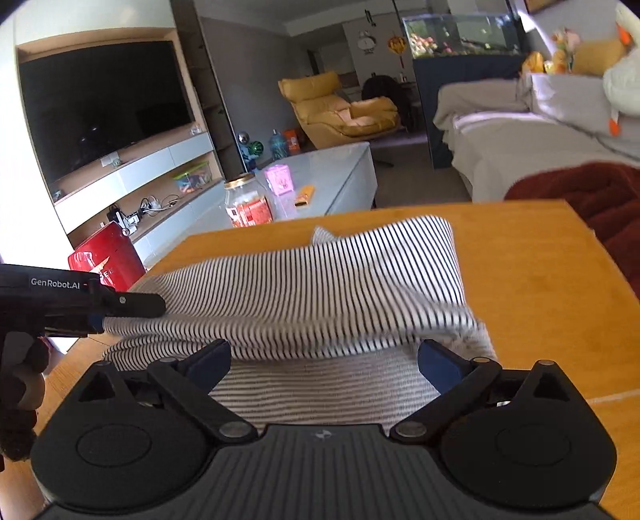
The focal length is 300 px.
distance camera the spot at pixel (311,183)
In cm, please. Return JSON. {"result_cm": 102}
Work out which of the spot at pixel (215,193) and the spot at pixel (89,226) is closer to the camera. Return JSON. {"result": "spot at pixel (89,226)"}
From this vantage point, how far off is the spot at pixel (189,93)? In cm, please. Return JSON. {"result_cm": 231}
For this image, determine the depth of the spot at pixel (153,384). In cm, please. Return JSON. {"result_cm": 7}
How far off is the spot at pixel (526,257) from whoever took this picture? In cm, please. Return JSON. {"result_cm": 22}
